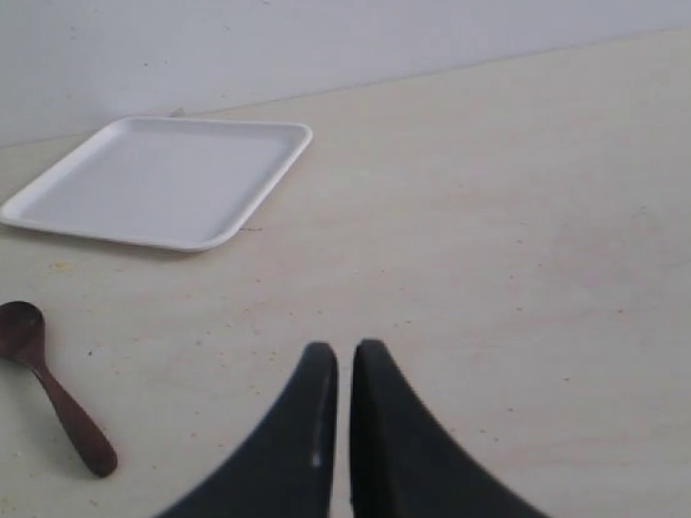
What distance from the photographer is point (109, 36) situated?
0.632 m

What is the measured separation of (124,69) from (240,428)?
0.463 meters

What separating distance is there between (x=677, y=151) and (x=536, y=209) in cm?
12.8

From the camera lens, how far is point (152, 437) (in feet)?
1.178

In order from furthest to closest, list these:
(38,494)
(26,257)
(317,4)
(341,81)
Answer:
(341,81), (317,4), (26,257), (38,494)

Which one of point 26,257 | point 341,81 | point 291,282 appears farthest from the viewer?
point 341,81

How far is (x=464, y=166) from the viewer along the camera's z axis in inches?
20.16

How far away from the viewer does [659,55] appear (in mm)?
601

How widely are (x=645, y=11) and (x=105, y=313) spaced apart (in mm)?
589

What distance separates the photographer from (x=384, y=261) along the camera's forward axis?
43.8cm

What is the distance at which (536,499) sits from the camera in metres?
0.292

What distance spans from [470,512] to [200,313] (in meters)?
0.381

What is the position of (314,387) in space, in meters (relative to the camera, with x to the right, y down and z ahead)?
(-0.005, 0.020, 0.097)

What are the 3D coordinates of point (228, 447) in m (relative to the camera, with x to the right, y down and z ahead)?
(-0.064, 0.102, 0.345)

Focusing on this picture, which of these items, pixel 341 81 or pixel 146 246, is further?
pixel 341 81

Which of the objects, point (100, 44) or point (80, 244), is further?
point (100, 44)

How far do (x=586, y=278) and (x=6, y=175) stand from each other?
1.919ft

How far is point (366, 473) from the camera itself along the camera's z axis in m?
0.092

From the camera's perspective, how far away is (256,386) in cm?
37.3

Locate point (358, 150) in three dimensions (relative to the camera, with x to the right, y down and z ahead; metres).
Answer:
(0.012, -0.101, 0.565)

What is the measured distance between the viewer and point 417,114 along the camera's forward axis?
1.959 feet

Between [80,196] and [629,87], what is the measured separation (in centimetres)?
52.4

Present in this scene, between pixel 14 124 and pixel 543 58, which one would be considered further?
pixel 14 124
